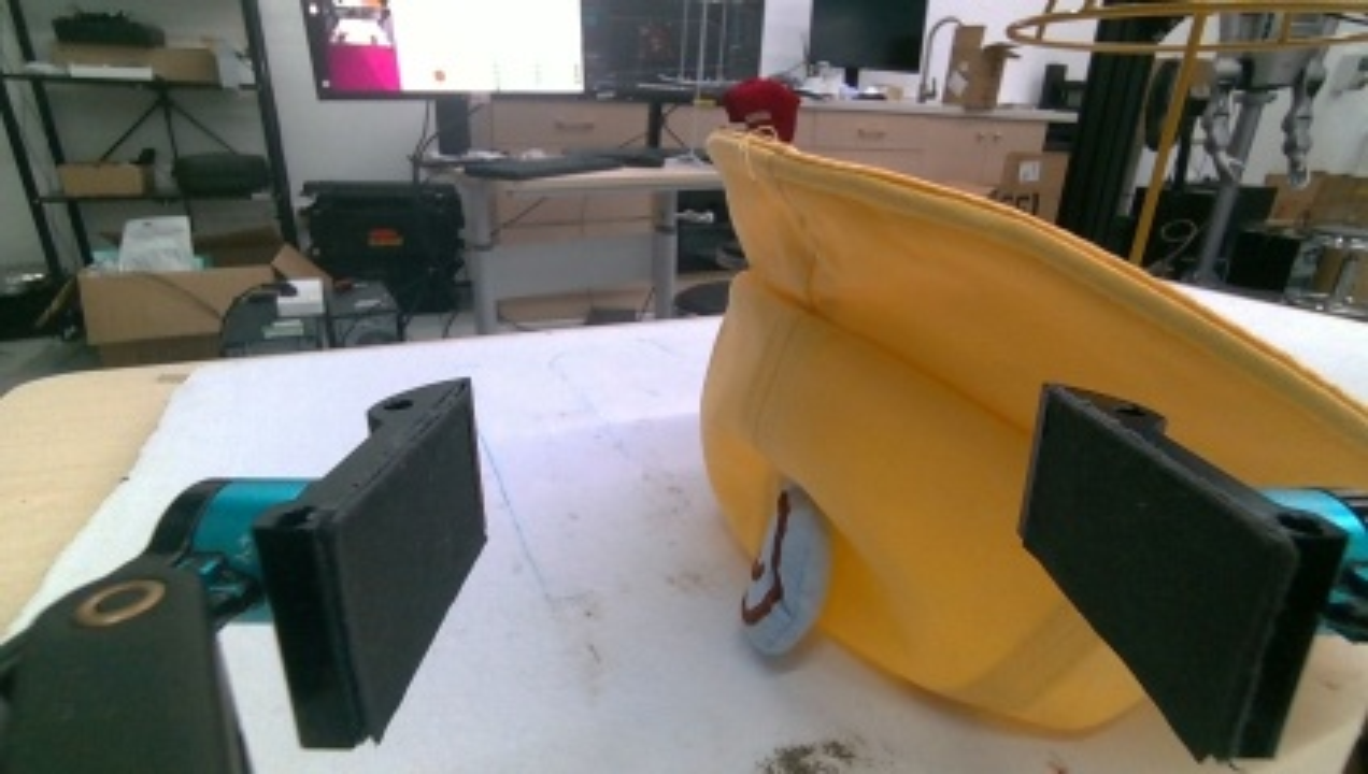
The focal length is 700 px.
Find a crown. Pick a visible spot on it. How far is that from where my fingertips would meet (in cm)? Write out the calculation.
Where the fingertips would meet: at (743, 433), depth ≈ 11.4 cm
Crown: at (788, 565), depth ≈ 16.9 cm
Forward = object depth − fingertip depth = 16.9 − 11.4 = 5.5 cm
Right of the fingertips ≈ 1.6 cm
Down from the fingertips ≈ 3.6 cm
Total distance = √(forward² + right² + down²) = √(5.5² + 1.6² + 3.6²) = 6.8 cm
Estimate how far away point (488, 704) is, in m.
0.168
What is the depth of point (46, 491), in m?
0.289
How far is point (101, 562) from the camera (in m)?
0.215
